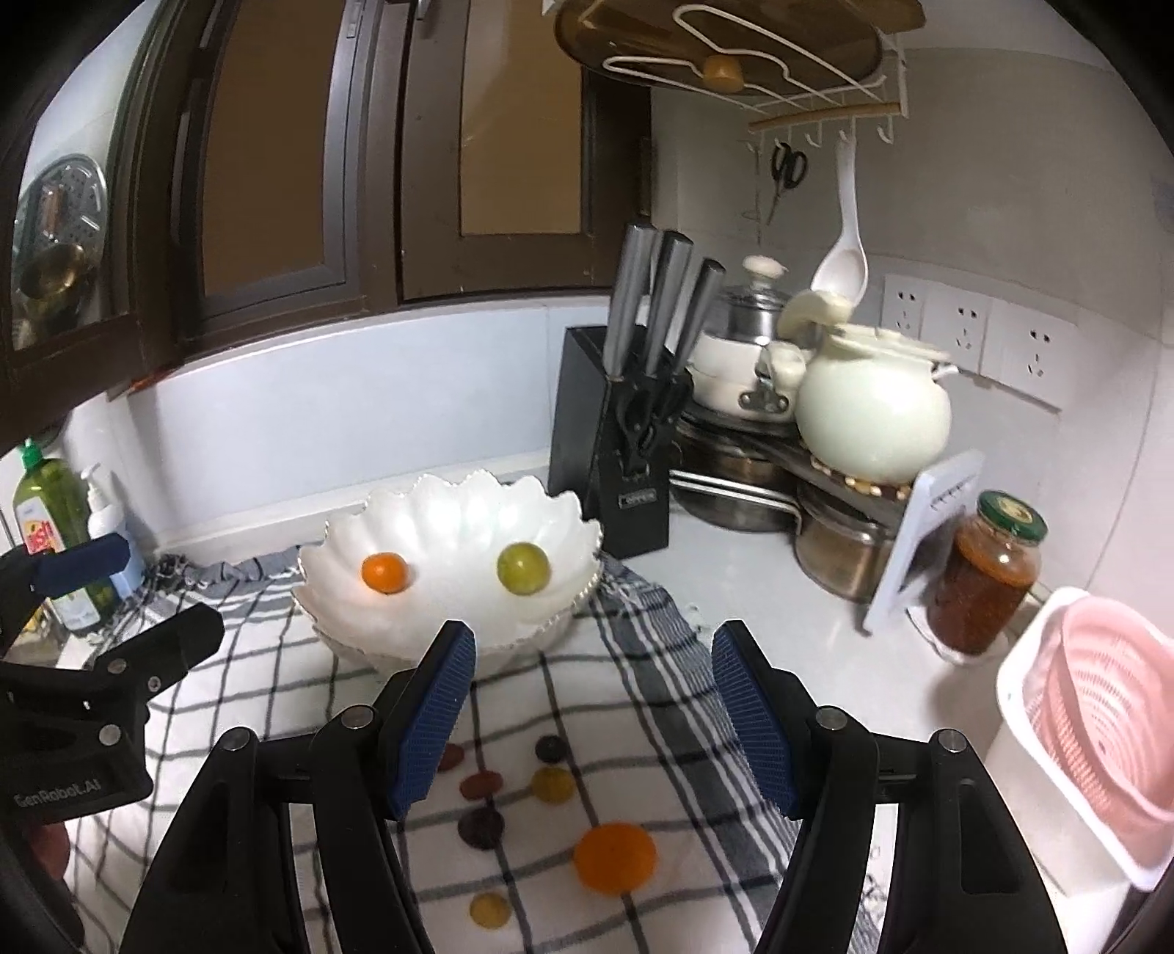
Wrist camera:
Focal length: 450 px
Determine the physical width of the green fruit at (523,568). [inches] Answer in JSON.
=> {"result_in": 1.9}
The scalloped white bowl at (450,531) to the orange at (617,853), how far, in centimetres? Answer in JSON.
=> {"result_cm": 37.9}
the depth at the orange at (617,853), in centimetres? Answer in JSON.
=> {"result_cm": 18.7}
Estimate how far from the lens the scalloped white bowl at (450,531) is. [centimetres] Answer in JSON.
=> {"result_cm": 48.7}
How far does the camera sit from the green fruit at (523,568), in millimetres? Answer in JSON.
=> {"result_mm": 397}
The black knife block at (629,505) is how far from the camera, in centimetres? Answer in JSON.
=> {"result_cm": 45.7}
